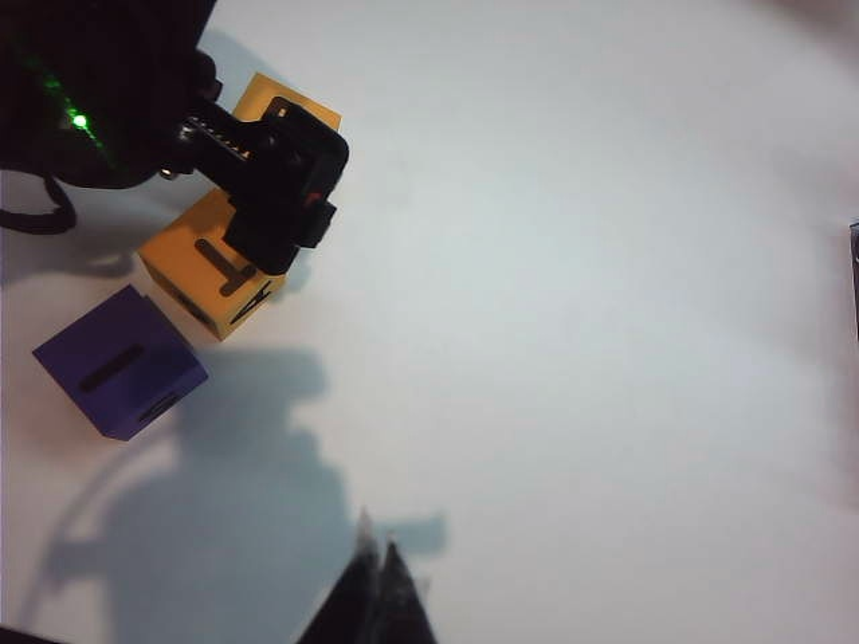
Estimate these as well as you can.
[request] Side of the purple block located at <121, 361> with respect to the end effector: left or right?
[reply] left
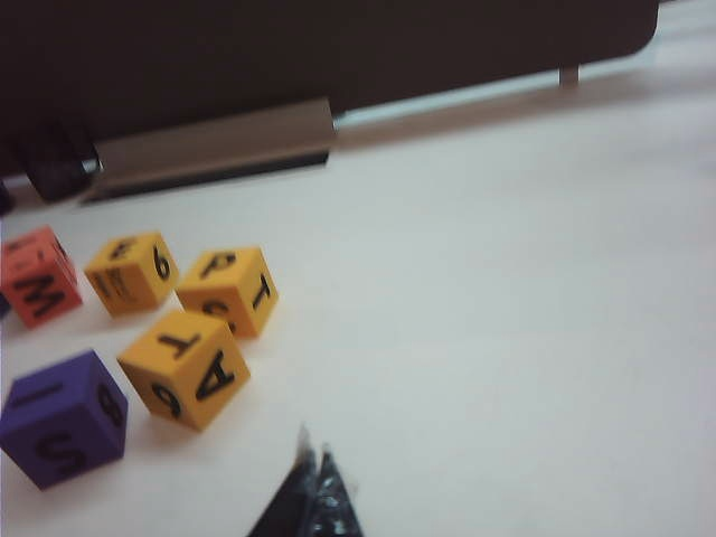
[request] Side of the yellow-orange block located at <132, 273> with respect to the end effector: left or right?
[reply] left
